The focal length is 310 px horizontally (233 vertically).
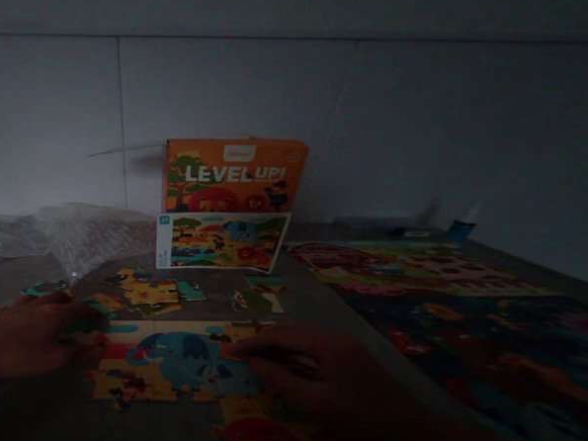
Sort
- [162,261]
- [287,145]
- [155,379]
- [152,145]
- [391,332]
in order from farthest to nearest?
[152,145] → [287,145] → [162,261] → [391,332] → [155,379]

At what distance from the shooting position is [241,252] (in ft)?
1.53

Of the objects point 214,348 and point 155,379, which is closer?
point 155,379

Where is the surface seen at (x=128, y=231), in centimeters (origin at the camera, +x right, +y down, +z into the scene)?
(-24.1, 1.5, 43.0)

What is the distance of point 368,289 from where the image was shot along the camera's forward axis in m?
0.48

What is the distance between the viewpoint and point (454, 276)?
59.0cm

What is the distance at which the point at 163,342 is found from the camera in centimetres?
26.2

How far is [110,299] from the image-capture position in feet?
1.02

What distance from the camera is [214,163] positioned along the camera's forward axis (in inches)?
17.82

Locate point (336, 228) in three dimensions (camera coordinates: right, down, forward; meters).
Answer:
(0.085, 0.025, 0.771)

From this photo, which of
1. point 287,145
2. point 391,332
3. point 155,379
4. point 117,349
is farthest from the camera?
point 287,145

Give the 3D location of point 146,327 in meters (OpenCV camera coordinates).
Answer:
(-0.143, 0.146, 0.280)

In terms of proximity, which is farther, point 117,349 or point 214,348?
point 214,348

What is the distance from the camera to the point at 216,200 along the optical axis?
480mm

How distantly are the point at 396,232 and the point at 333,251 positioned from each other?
8.66 inches

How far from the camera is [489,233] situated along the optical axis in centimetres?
74.9

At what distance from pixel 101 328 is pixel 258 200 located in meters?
0.34

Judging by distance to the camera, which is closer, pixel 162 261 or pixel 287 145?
pixel 162 261

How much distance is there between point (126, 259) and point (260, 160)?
0.28m

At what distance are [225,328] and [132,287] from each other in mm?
145

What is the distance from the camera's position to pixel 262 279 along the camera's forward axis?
0.46 meters

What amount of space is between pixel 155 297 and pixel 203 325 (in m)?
0.08

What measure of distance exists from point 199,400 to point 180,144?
408 millimetres
